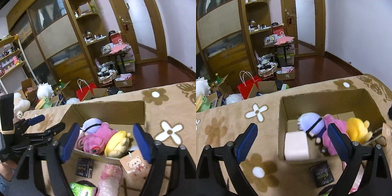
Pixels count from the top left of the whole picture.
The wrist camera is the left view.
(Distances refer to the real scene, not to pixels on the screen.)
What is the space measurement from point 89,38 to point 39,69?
1.111 metres

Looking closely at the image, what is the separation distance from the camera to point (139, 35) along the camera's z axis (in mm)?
1386

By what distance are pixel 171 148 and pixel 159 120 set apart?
0.772 ft

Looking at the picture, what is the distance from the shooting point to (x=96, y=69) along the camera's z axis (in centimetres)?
136.0

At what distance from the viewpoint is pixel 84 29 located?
1141 millimetres

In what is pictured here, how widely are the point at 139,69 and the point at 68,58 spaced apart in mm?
1255

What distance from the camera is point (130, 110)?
0.239 metres

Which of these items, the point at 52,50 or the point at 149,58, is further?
the point at 149,58

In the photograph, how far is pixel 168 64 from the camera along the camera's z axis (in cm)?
137.8

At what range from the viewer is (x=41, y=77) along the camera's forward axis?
5.340ft

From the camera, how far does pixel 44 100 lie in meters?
0.867

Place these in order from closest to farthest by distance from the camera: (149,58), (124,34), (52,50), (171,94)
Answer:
1. (171,94)
2. (52,50)
3. (124,34)
4. (149,58)

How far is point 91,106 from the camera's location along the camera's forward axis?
29.0 cm

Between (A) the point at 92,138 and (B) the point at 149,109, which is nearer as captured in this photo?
(A) the point at 92,138

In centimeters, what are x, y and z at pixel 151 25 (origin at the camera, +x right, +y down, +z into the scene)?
(99.9, -143.1, 117.0)

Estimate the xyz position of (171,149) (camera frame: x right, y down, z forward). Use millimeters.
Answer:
(65, 47, 54)

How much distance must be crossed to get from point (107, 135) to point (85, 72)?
1.332 metres
